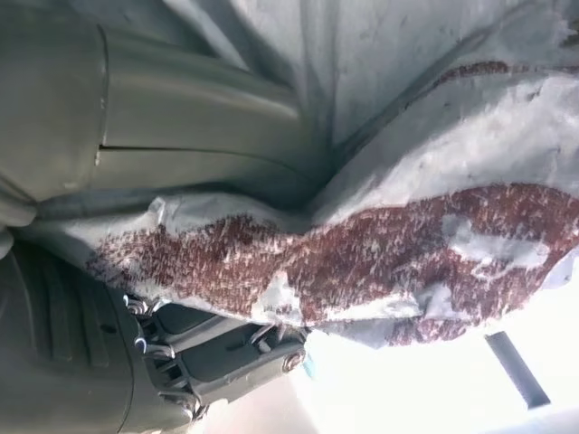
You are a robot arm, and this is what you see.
need distance pixel <423, 413> to pixel <468, 412>
[feet] No need to be exact. Leave out the unit.

1

Tell me the distance from the viewpoint to pixel <481, 361>. [feet] No need to be exact. Leave out the unit.

8

If I'm looking through this camera, how far away is pixel <511, 376> (feet)? No need to be exact. Leave out the unit.

8

is pixel <468, 412> closer than 10 feet to the camera
Reply YES or NO.

YES.

Check: pixel <573, 316> nearer than 5 feet to camera? Reply YES or NO.

NO.

How much distance separates the camera from pixel <514, 391> (feet)? No need to be exact. Leave out the unit.

8

How far away from the viewer does pixel <423, 413> sit (feet)? No need to be exact. Leave out the unit.

8

